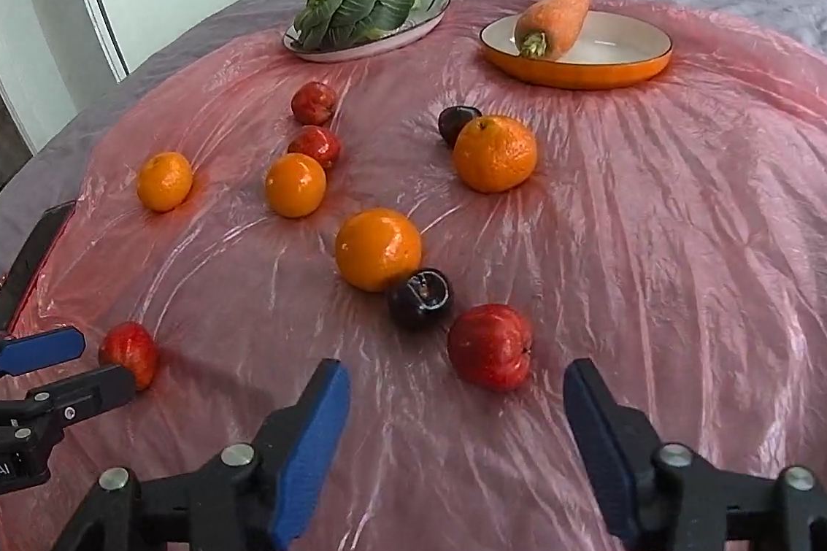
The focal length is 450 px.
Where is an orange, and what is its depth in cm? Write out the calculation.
Pixel: (378, 243)
Edges: (338, 269), (415, 226)
Span in the image = sqrt((415 - 338)^2 + (269 - 226)^2) = 88 px
Actual span ≈ 4.0 cm
Distance from the camera = focal length * actual span / span in the image = 450 * 4.0 / 88 = 20.5 cm
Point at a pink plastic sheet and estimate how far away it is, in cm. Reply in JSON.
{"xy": [678, 239], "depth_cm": 19.1}
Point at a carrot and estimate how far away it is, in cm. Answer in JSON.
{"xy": [548, 28], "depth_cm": 31.7}
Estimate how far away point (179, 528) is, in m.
0.058
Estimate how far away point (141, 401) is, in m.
0.170
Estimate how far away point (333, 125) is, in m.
0.314
